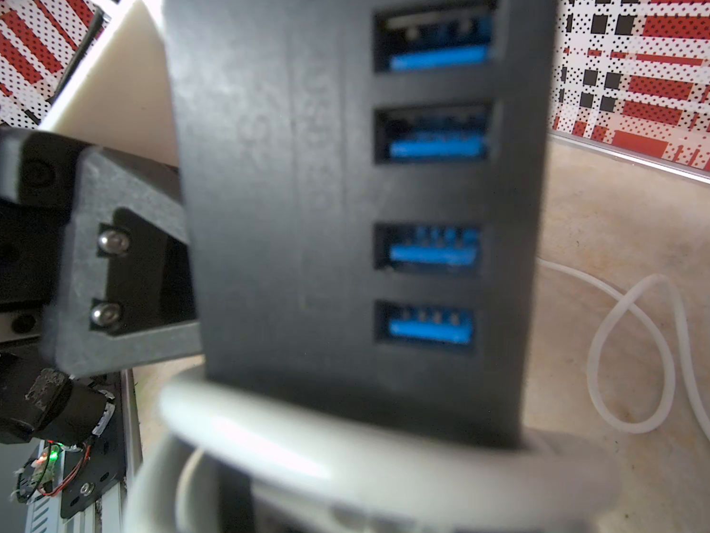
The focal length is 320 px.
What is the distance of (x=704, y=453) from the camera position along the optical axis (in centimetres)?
24.2

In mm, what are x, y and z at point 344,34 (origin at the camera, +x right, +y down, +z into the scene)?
(-1, -30, 43)

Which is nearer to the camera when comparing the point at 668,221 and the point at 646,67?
the point at 668,221

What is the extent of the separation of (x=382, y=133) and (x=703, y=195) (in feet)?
1.717

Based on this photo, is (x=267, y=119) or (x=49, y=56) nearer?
(x=267, y=119)

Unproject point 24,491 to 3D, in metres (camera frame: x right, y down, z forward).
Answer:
(-0.412, 0.261, 0.421)

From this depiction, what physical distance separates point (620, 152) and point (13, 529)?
0.916 metres

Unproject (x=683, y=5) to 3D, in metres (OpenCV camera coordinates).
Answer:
(0.369, -0.273, 0.338)

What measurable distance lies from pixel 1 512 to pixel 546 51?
2.194 feet

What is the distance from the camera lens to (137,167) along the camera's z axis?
0.102m

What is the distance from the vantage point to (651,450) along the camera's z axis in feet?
0.831

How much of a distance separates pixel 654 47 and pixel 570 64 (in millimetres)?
106

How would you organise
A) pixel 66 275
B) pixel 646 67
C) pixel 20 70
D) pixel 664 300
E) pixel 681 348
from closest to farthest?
1. pixel 66 275
2. pixel 681 348
3. pixel 664 300
4. pixel 646 67
5. pixel 20 70

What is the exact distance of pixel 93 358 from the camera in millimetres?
105

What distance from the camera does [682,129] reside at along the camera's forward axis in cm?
40.9

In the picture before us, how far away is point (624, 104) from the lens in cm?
44.6

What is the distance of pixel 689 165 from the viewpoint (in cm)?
41.9

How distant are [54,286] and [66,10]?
1.940 ft

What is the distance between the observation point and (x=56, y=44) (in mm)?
476

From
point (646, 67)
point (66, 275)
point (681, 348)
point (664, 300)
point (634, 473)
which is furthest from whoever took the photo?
point (646, 67)

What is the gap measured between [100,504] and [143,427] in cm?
7.6

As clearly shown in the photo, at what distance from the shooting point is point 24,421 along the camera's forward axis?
34.0cm

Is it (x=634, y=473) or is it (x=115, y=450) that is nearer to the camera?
(x=634, y=473)
